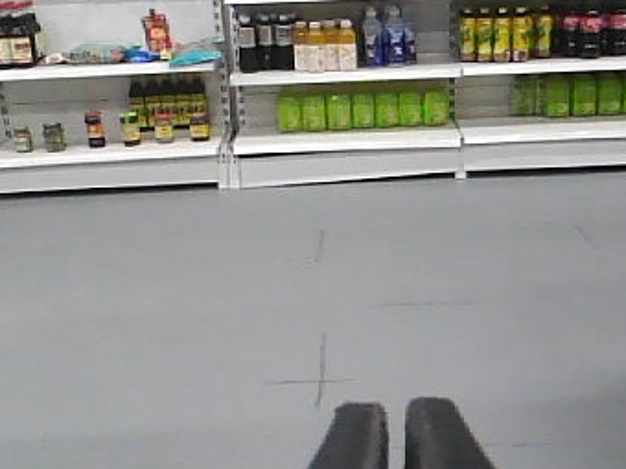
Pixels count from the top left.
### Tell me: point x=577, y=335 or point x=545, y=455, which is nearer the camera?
point x=545, y=455

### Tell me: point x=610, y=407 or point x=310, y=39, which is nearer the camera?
point x=610, y=407

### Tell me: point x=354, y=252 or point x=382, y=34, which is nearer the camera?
point x=354, y=252

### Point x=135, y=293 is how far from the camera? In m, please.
2.66 m

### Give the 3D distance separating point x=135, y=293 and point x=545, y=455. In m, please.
1.34 m

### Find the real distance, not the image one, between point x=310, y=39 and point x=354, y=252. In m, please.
1.03 m

